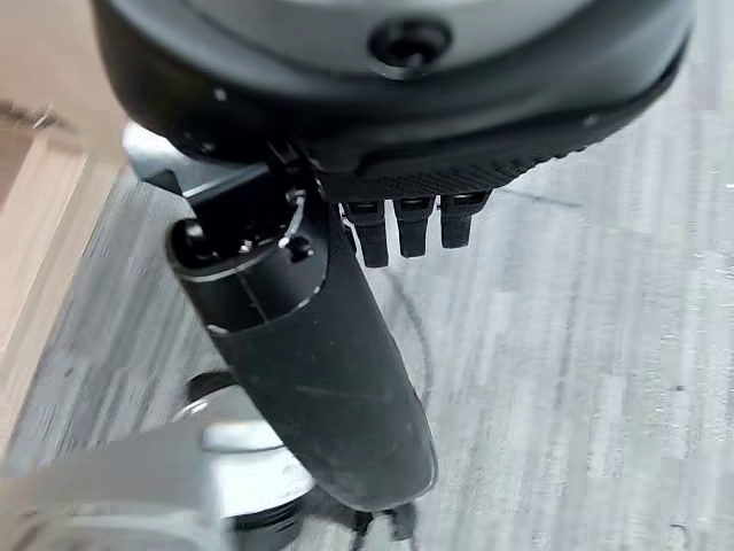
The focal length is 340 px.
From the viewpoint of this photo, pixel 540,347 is 59.0 centimeters away.
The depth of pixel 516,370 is 58.4 centimeters.
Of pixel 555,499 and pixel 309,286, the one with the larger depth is pixel 555,499.
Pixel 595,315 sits 59.8 centimeters from the camera.
